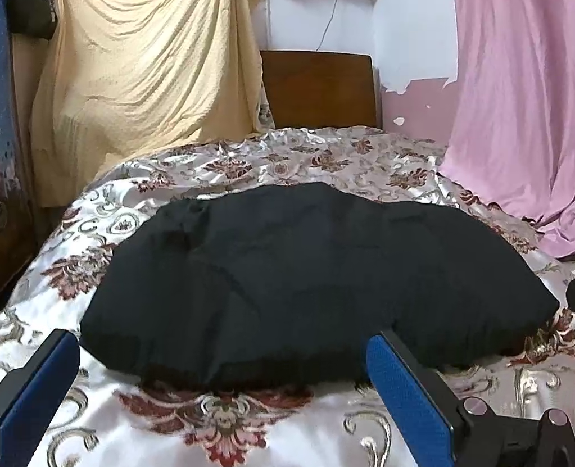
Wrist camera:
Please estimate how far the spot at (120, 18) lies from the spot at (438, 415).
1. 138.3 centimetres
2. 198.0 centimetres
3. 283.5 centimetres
2
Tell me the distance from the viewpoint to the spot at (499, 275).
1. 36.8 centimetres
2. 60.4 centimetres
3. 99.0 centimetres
1
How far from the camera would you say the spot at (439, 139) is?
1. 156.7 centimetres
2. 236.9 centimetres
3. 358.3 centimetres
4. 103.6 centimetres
1
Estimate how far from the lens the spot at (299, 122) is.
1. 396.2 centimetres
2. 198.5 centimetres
2
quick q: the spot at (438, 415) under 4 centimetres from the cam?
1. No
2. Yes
1
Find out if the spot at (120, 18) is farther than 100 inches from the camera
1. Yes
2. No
2
